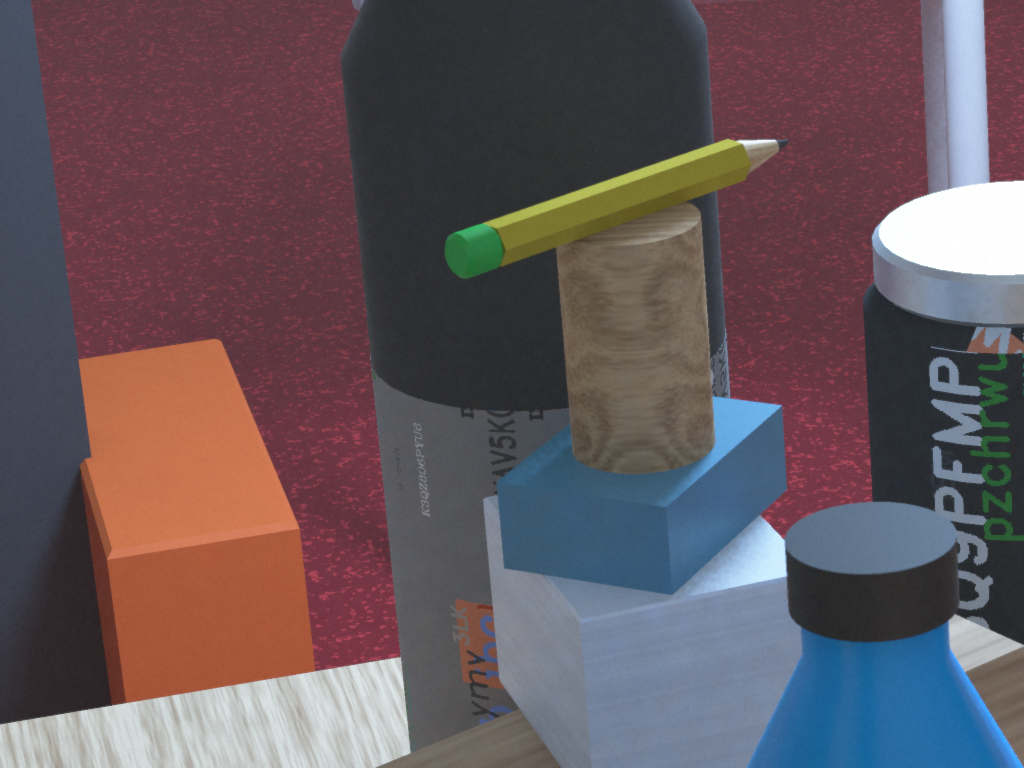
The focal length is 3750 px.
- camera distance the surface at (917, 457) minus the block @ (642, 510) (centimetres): 19.2
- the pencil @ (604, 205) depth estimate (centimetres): 80.8
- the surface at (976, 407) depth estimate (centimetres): 98.5
